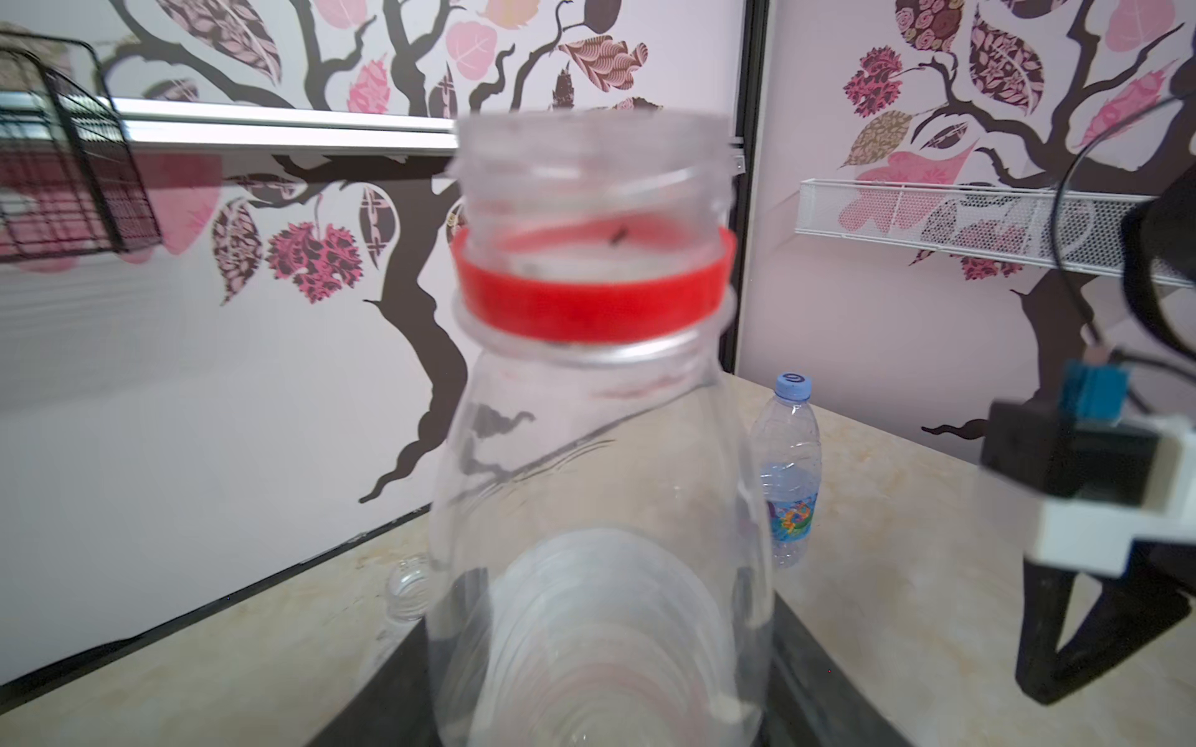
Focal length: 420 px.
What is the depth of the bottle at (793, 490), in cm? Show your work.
Real size ≈ 18.3 cm
Opposite edges: (776, 384), (804, 553)
Apparent size = sqrt((804 - 776)^2 + (553 - 384)^2) = 171 px
Depth = focal length * real size / apparent size = 420 * 18.3 / 171 = 44.9 cm
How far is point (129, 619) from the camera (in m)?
0.41
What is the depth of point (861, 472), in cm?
58.6
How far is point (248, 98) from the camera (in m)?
0.38
